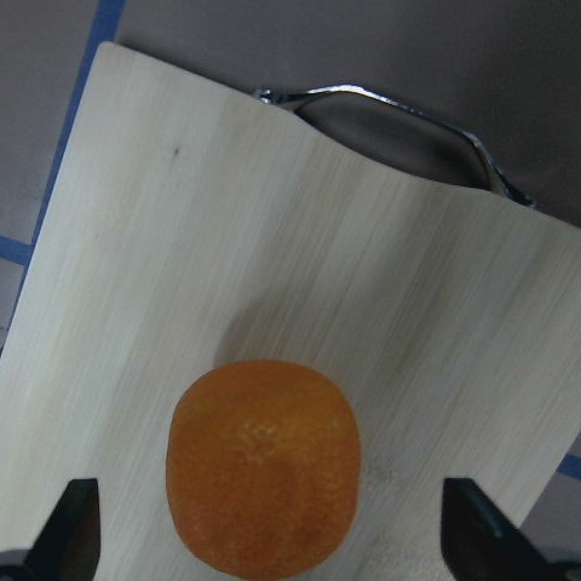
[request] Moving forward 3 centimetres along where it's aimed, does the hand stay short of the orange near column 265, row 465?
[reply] No
